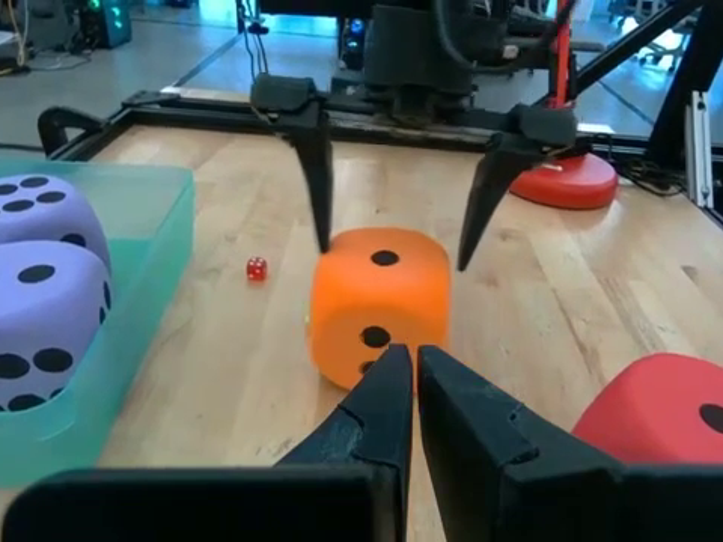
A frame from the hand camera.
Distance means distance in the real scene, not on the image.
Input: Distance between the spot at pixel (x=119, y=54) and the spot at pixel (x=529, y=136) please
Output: 461.6 centimeters
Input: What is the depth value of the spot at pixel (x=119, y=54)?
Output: 402.0 centimeters
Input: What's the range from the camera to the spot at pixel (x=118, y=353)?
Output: 27.2 centimeters
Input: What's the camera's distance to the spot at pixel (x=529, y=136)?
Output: 26.8 centimeters
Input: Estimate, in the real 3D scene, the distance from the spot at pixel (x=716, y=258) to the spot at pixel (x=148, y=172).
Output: 54.5 centimeters
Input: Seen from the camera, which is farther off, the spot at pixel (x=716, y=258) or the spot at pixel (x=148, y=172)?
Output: the spot at pixel (x=716, y=258)
